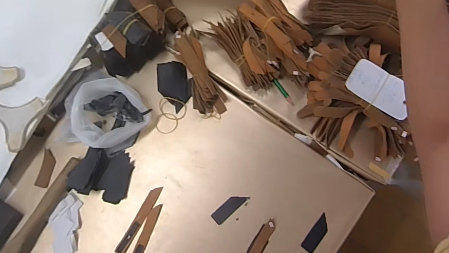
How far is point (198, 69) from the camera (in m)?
0.499
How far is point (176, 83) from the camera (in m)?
0.522
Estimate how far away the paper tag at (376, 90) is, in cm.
44.6
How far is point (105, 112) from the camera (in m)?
0.460
